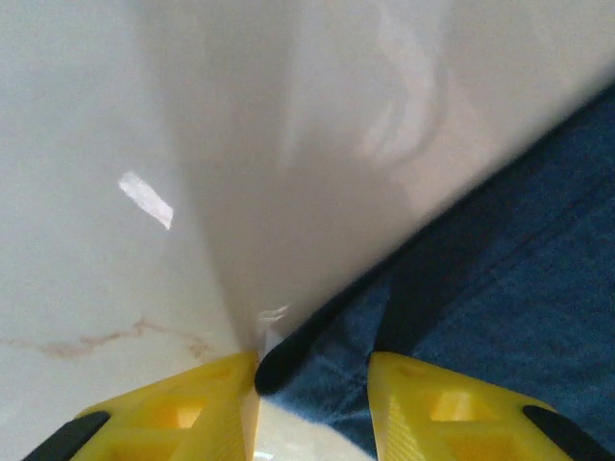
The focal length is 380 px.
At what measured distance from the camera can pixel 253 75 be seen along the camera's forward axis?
6.6 cm

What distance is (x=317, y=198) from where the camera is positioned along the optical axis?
0.076 m

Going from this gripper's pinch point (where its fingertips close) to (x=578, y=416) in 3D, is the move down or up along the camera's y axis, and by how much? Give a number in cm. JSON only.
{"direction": "down", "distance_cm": 1.9}

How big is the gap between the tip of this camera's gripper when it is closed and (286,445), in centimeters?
2.9

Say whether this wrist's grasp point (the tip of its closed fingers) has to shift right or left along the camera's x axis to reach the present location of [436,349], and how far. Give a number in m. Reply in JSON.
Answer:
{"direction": "right", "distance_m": 0.030}

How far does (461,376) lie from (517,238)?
32 millimetres

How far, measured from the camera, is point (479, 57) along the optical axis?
67 millimetres

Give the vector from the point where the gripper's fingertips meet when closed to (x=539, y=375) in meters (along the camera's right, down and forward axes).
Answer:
(0.060, 0.003, 0.005)

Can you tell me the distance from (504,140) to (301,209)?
0.042m

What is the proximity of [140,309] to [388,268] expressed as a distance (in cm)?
5.6

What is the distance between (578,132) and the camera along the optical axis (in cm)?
7.2

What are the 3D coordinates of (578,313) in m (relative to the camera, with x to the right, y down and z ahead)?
(0.065, 0.020, 0.090)

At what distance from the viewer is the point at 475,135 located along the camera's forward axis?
7.2cm

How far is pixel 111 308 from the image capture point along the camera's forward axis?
0.084 m

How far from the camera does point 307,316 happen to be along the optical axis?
0.087 metres

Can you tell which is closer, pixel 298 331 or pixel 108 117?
pixel 108 117

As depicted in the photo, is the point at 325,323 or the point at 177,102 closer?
the point at 177,102

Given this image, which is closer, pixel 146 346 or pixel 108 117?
pixel 108 117

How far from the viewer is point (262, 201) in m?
0.075

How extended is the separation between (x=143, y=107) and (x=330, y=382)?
0.240 feet

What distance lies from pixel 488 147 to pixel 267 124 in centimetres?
4.3

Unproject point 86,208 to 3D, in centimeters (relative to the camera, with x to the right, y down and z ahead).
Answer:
(-4.4, -0.4, 7.4)

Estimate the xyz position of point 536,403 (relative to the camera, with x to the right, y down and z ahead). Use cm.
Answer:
(4.0, 3.0, 6.5)

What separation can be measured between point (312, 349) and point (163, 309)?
0.035m

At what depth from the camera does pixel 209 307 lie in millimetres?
85
